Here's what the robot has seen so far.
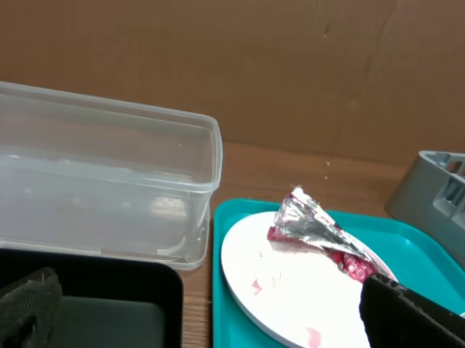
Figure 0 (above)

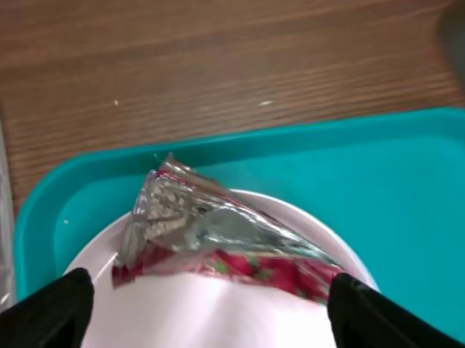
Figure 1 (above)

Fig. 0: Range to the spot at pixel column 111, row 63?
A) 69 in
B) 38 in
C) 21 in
C
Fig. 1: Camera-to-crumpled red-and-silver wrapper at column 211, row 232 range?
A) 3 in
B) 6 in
B
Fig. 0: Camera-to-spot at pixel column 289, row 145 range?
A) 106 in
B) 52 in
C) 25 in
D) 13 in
C
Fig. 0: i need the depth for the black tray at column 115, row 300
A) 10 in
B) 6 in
A
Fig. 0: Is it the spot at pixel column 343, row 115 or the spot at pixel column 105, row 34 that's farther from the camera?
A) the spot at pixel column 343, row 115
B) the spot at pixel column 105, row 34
A
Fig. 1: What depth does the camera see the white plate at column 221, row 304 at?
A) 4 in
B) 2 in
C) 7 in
C
